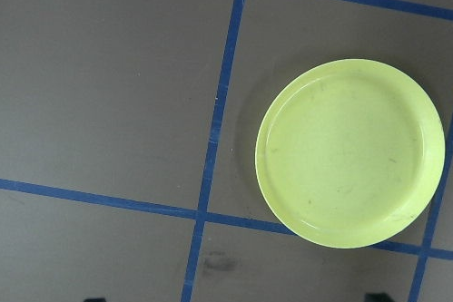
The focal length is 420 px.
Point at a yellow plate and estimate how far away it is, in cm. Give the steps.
Pixel: (350, 144)
Edges: (281, 221), (417, 85)
Size in the image = sqrt((417 - 281)^2 + (221 - 85)^2) = 192 px
Actual size ≈ 18.2 cm
Distance = focal length * actual size / size in the image = 420 * 18.2 / 192 = 39.8 cm
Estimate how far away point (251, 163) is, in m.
0.418
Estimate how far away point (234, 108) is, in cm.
41.0
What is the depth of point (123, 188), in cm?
41.9
